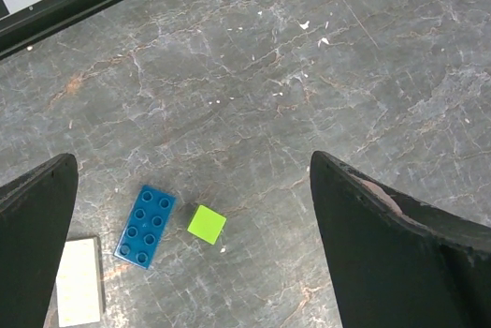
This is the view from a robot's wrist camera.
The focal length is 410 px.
[request] How far do you reckon the blue block at (153, 204) is from the lime-green studded toy brick at (206, 227)? Reply in plain English.
[reply] It's about 49 mm.
[request] I'd like the distance from the camera to the blue block. Reply in plain English.
[reply] It's 346 mm away.
[request] The blue block: how long? Reply in plain English.
[reply] My estimate is 62 mm.
[request] Quick check: width of the blue block? Reply in plain English.
[reply] That'd be about 31 mm.
